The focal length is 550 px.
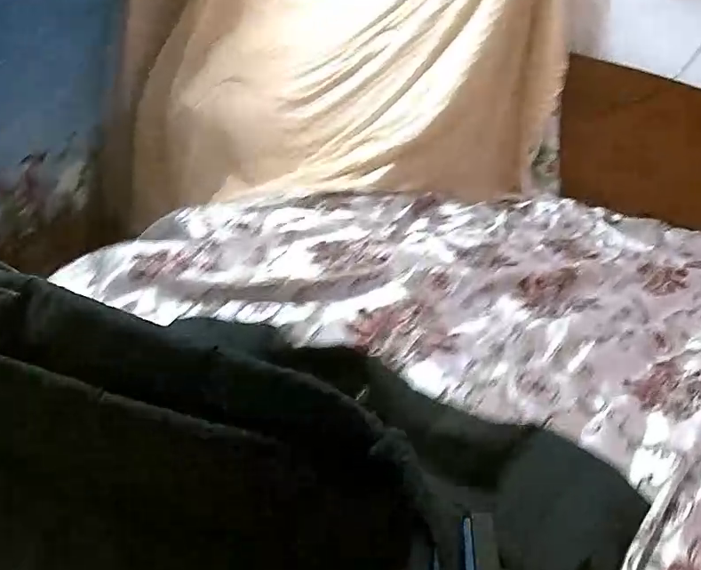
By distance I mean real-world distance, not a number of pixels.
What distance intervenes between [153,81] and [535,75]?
3.676ft

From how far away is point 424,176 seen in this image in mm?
1414

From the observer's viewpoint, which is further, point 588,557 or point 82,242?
point 82,242

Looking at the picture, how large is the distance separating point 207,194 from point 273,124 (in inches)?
9.75

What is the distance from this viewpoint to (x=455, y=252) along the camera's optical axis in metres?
1.067

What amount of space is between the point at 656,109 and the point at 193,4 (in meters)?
1.420

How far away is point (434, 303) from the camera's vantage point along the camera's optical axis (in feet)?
2.695

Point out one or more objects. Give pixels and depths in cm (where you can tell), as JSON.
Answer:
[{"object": "black garment", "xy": [155, 447]}, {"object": "wooden headboard", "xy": [663, 144], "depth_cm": 146.5}, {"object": "floral bedspread", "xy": [529, 305], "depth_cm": 85.3}, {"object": "beige sheet", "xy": [370, 28], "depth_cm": 143.2}]

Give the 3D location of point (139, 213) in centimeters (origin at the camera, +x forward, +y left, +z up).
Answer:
(157.2, 64.1, 23.4)

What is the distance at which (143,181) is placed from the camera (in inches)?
60.53

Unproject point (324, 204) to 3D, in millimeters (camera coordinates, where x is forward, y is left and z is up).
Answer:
(1154, 57, 169)

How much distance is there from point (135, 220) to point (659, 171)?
5.243ft

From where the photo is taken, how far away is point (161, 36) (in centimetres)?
147.6

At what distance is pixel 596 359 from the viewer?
720mm

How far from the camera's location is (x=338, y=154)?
1.360m

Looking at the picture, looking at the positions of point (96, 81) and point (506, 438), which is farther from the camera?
point (96, 81)

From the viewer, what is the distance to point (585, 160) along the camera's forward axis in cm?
156.1
